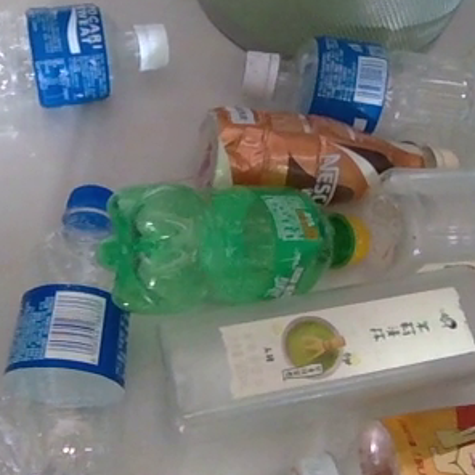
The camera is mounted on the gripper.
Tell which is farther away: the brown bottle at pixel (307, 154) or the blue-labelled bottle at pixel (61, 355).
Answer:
The brown bottle.
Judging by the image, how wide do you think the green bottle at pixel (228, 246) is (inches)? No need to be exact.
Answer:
~2 in.
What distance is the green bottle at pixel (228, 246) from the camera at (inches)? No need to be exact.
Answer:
~12 in.
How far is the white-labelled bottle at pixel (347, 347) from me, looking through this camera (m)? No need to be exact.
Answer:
~0.30 m.
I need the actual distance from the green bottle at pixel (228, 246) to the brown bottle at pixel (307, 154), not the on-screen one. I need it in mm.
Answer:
~93 mm.
